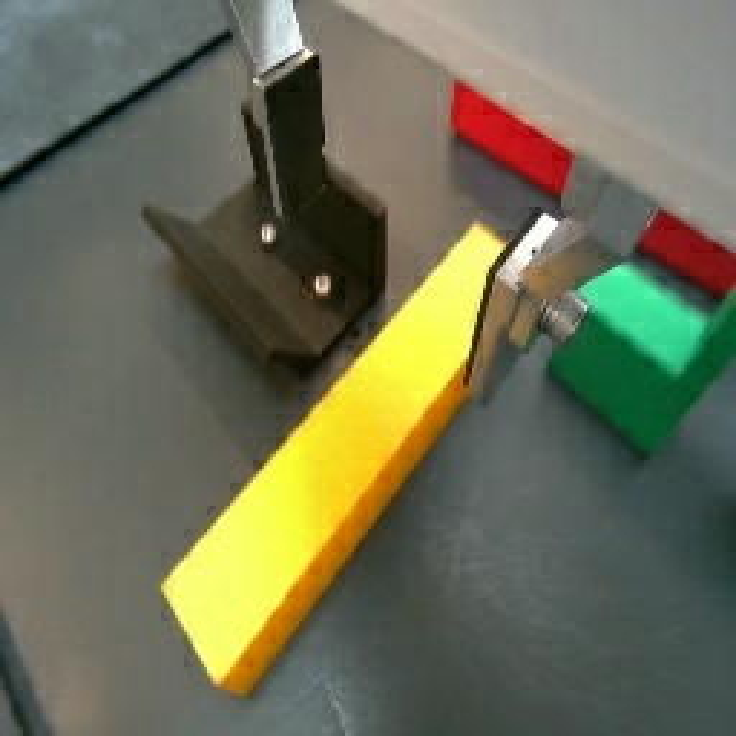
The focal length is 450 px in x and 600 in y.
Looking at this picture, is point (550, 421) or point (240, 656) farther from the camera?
point (550, 421)

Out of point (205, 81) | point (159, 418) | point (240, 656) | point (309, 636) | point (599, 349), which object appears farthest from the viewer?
point (205, 81)

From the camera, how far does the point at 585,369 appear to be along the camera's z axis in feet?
0.741

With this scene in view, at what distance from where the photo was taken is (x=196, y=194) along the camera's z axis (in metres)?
0.322

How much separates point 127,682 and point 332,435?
0.385ft

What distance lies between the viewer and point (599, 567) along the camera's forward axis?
0.200 m

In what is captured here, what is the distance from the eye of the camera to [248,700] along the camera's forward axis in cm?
18.4

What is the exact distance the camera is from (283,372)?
0.829ft

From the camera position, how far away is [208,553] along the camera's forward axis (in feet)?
0.569

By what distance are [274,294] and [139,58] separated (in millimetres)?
239

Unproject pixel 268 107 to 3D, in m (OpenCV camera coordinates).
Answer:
(-0.031, -0.067, 0.154)

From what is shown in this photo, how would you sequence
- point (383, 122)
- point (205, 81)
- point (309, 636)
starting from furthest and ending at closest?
point (205, 81)
point (383, 122)
point (309, 636)

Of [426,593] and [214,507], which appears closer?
[426,593]

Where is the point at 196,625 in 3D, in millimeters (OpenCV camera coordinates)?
(-59, 70, 162)

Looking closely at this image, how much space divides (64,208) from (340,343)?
0.226 m

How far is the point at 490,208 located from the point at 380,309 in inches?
3.87

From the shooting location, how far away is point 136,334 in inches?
10.60

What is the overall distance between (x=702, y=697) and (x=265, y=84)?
241 millimetres

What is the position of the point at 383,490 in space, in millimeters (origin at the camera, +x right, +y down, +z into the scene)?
(11, 41, 200)

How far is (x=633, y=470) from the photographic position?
8.62 inches

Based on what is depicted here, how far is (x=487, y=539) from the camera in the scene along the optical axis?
8.19 inches

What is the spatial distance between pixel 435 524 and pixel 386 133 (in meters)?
0.231

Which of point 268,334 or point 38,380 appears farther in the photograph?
point 38,380
